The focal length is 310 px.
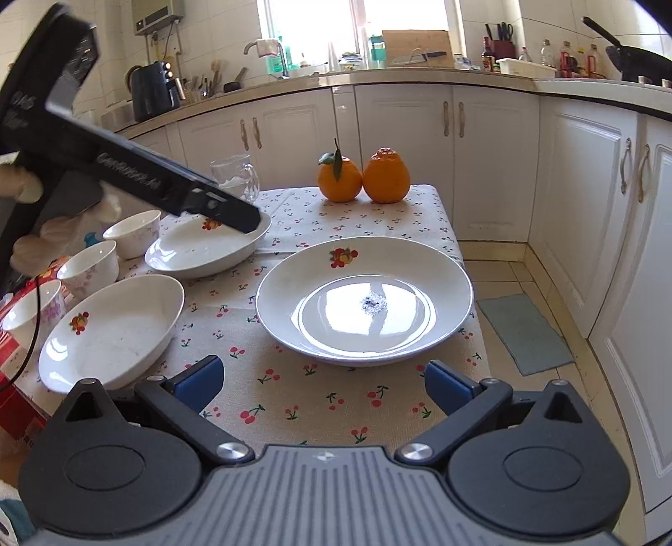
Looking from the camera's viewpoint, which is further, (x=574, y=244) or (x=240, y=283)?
(x=574, y=244)

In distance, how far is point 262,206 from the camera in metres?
0.560

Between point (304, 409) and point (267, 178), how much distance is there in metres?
1.262

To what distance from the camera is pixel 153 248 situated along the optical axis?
15.43 inches

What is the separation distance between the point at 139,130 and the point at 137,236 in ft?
4.104

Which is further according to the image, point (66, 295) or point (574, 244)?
point (574, 244)

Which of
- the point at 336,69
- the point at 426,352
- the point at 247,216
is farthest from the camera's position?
the point at 336,69

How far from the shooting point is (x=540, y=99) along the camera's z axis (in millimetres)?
825

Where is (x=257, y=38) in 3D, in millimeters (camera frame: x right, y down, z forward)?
(-376, -1394, 1306)

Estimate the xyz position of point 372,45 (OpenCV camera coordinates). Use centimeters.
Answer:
(20.4, -105.3, 104.2)

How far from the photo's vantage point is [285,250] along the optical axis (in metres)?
0.396

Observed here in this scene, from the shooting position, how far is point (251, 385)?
22.0 cm

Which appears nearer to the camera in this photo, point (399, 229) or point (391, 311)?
point (391, 311)

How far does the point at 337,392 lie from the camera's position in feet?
0.680

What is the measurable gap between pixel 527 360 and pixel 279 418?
91.8 centimetres

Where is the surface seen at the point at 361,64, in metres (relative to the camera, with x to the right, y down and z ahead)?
(0.181, -1.122, 1.269)

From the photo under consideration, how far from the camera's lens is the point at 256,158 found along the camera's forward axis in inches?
49.44

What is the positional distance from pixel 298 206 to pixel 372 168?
0.146m

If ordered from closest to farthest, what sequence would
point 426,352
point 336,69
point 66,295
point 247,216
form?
1. point 247,216
2. point 426,352
3. point 66,295
4. point 336,69

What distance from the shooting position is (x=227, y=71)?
4.681 ft

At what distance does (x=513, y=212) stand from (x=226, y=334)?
4.275ft

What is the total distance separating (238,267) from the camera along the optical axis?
14.66 inches

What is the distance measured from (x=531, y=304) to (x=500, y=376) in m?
0.402
